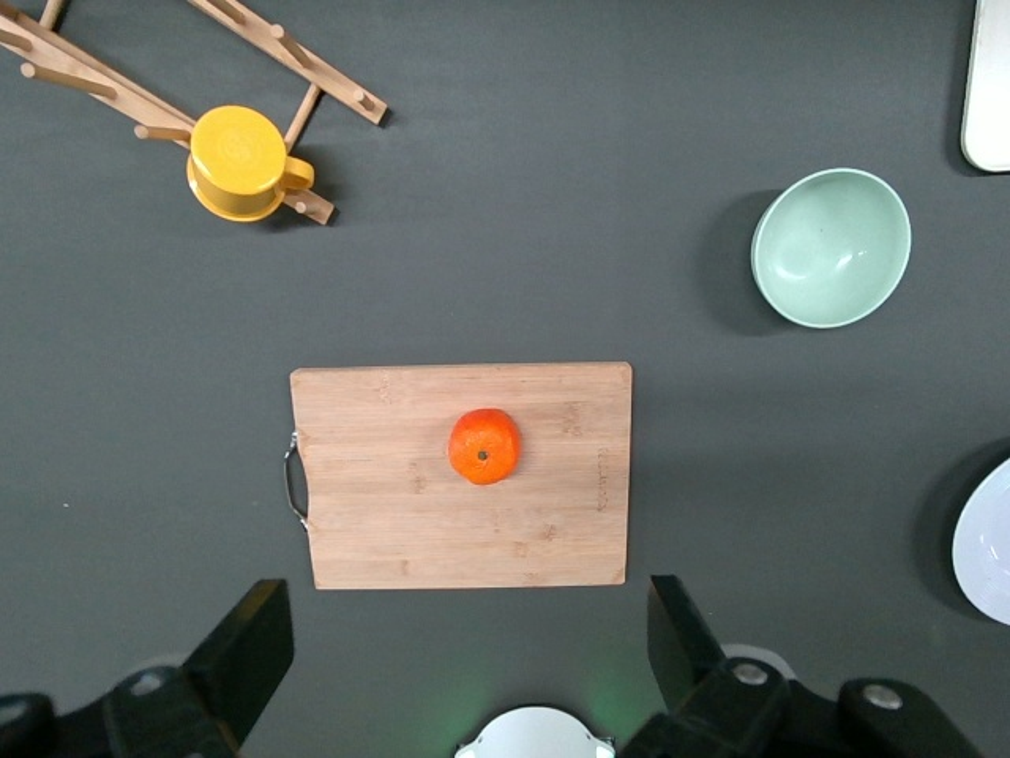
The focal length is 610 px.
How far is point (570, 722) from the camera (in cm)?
69.7
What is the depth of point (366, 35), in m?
0.531
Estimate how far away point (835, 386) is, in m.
0.609
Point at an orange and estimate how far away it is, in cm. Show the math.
Location: (485, 442)
Edge pixels: (483, 409), (483, 484)
Span in the image = 484 - 409 = 75 px
Real span: about 6.9 cm
Distance = focal length * real span / span in the image = 610 * 6.9 / 75 = 56.1 cm
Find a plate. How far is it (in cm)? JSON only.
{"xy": [983, 525], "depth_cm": 63.9}
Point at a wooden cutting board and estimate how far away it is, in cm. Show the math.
Location: (398, 521)
Edge pixels: (306, 479), (628, 473)
Span in the image = sqrt((628 - 306)^2 + (479 - 473)^2) = 322 px
Real span: about 32.7 cm
Distance = focal length * real span / span in the image = 610 * 32.7 / 322 = 61.9 cm
